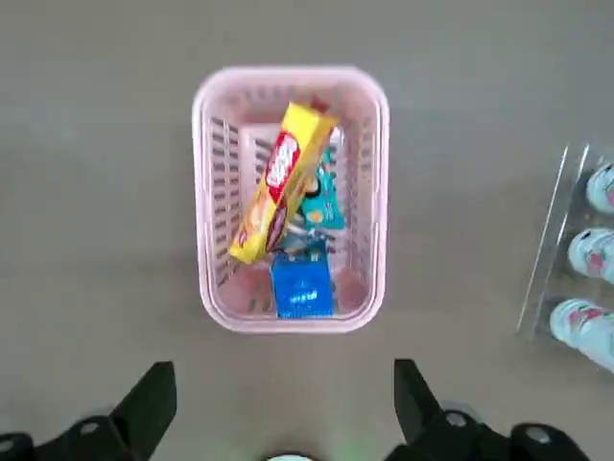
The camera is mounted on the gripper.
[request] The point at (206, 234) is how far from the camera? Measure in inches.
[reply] 15.5 inches
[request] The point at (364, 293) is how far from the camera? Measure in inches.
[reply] 16.9 inches
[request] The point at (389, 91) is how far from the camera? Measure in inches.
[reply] 20.4 inches
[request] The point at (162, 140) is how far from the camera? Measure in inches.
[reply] 20.8 inches
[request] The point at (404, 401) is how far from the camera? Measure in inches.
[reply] 4.7 inches
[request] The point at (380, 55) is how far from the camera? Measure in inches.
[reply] 20.1 inches
